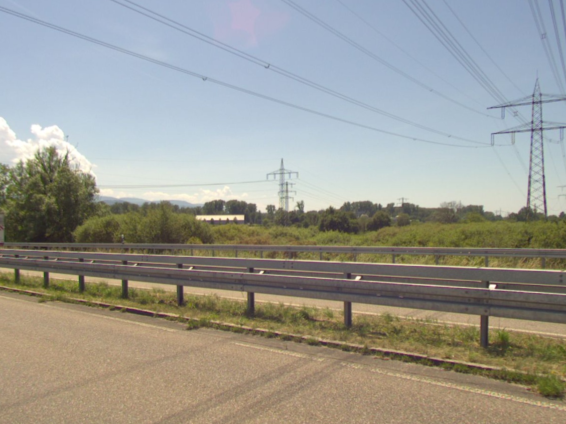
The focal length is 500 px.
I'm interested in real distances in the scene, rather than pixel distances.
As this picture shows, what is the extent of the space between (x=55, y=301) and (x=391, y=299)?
7.81m

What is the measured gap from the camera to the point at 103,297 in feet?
37.2

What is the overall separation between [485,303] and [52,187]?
2465 inches

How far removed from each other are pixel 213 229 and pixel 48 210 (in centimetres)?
1964

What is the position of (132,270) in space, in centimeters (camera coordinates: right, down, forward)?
(-316, 119, 1038)

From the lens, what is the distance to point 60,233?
6482 cm

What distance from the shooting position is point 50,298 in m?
11.0

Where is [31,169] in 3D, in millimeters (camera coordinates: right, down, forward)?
(-31969, -5218, 63120)

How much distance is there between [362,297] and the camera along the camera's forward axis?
680 centimetres

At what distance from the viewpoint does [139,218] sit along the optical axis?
166 ft

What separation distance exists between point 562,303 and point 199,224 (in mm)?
51635

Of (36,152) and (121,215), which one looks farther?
(36,152)

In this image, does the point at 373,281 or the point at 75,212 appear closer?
the point at 373,281

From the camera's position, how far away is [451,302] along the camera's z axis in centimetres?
607

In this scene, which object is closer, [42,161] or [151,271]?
[151,271]

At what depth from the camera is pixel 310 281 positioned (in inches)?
290

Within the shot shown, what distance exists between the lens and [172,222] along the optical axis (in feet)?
162

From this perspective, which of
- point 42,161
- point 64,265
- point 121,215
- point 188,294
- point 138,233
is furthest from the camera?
point 42,161

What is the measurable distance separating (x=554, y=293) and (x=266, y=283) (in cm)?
416

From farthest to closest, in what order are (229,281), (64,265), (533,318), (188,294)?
1. (64,265)
2. (188,294)
3. (229,281)
4. (533,318)

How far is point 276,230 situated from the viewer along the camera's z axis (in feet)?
207

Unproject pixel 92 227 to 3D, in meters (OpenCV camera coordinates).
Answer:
(-21.32, 1.73, 55.33)

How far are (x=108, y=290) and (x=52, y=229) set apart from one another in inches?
2130
